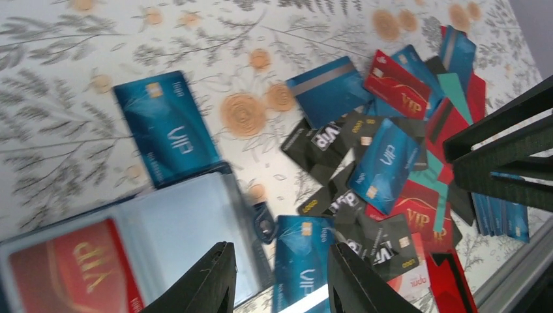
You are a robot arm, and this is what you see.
Prompt: From the camera's view, if a tape measure were pulled out from the blue card at pixel (383, 169) to reach the gripper, which way would it extend, right or left?
Response: left

Prompt: Which of the red VIP card at pixel (390, 83) or the blue card at pixel (383, 169) has the larger y coordinate if y increases downward in the image?
Response: the blue card

Prompt: To retreat from the red VIP card at pixel (390, 83), should a gripper at the image's centre head right or left in the picture?
Response: left

Prompt: For the slowest grab of the red VIP card at pixel (390, 83), should the gripper parked at the right or left edge of the picture be used?
Response: left

